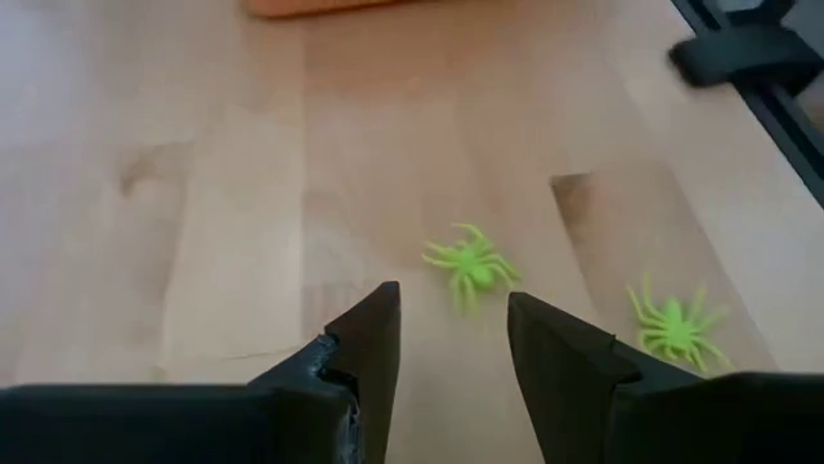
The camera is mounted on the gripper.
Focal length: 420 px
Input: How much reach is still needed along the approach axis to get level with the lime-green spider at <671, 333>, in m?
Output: 0.009 metres
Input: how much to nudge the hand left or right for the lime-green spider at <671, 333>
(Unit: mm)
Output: right by 65 millimetres
